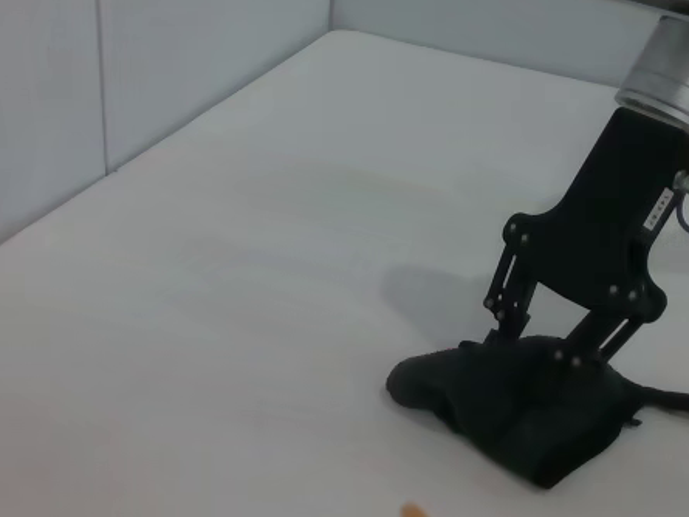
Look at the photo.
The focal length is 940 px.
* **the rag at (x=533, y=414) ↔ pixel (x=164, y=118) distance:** 386 mm
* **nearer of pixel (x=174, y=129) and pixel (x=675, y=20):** Pixel (x=675, y=20)
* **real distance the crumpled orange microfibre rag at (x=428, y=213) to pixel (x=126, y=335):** Not in frame
